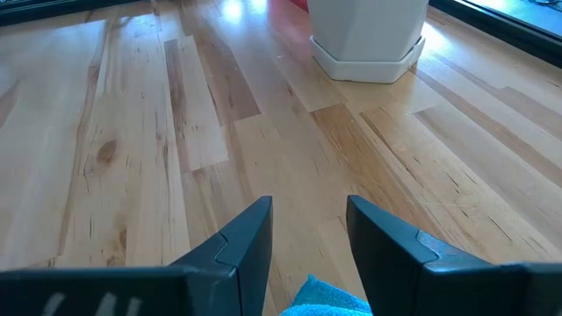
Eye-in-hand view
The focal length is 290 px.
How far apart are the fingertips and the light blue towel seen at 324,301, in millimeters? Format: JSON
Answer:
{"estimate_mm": 73}
